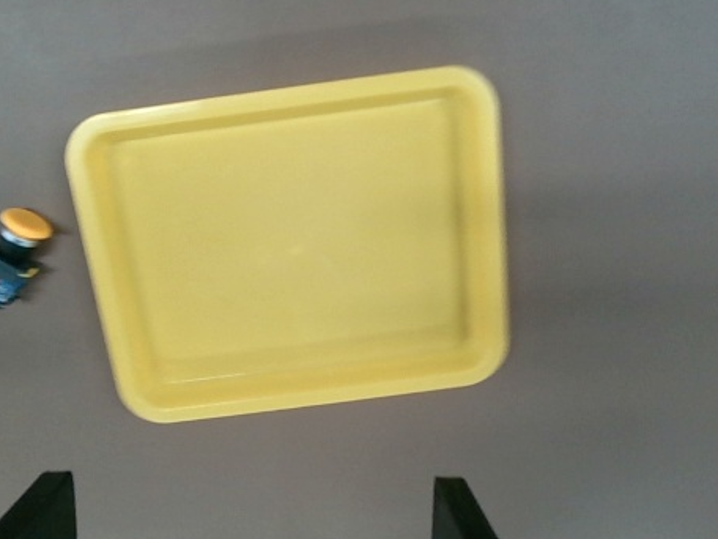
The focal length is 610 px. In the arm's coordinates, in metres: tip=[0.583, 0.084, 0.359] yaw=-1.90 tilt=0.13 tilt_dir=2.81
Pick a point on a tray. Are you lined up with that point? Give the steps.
Tray: pixel (290, 260)
Spot straight below the gripper: (283, 236)
Error right in the image ≈ 0.006 m
Error up in the image ≈ -0.020 m
Image right, in the arm's axes = (cos(yaw), sin(yaw)) = (cos(-1.90), sin(-1.90)) = (-0.323, -0.946)
Image up, in the arm's axes = (-sin(yaw), cos(yaw)) = (0.946, -0.323)
Move = error right × image right + error up × image up = 0.006 × (-0.323, -0.946) + (-0.020) × (0.946, -0.323) = (-0.021, 0.001) m
New position = tip + move = (0.583, 0.084) + (-0.021, 0.001) = (0.562, 0.085) m
Length of the move = √((-0.021)² + 0.001²) = 0.021 m
Lined up (within 0.02 m)? 0.021 ≥ 0.02, so no
